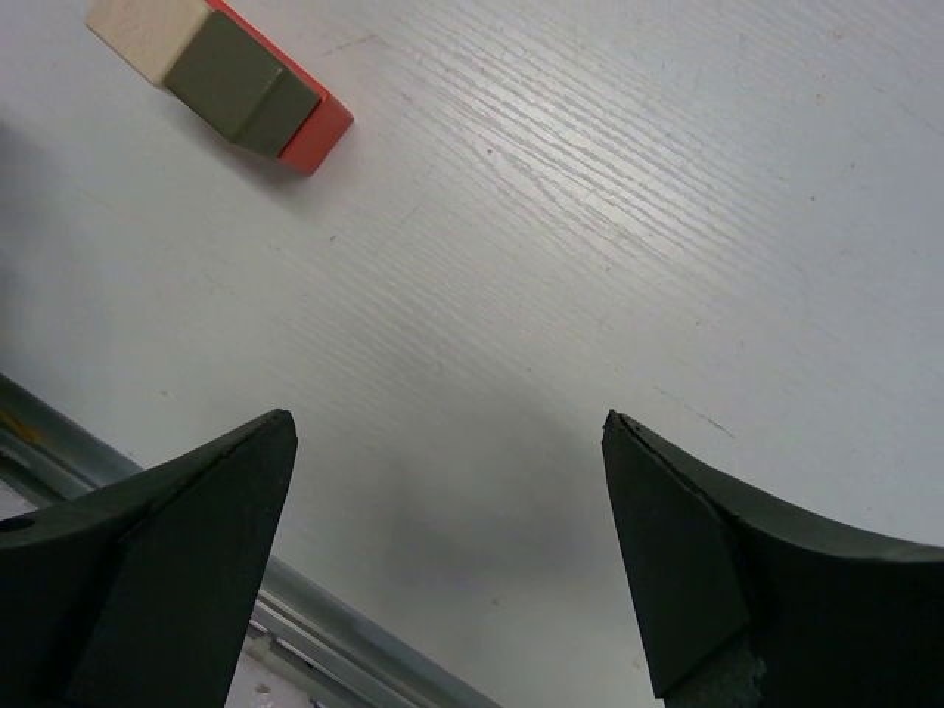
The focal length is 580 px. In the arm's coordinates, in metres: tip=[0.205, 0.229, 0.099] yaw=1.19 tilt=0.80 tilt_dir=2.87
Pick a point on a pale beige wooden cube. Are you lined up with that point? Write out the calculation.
Pale beige wooden cube: pixel (149, 30)
Spot straight below the gripper: (480, 383)
Error right in the image ≈ -0.095 m
Error up in the image ≈ 0.114 m
Image right, in the arm's axes = (cos(yaw), sin(yaw)) = (cos(1.19), sin(1.19)) = (0.372, 0.928)
Image up, in the arm's axes = (-sin(yaw), cos(yaw)) = (-0.928, 0.372)
Move = error right * image right + error up * image up = -0.095 * (0.372, 0.928) + 0.114 * (-0.928, 0.372) = (-0.141, -0.046) m
New position = tip + move = (0.205, 0.229) + (-0.141, -0.046) = (0.064, 0.183) m
Length of the move = sqrt((-0.141)^2 + (-0.046)^2) = 0.148 m
Lined up (within 0.02 m)? 0.148 >= 0.02, so no
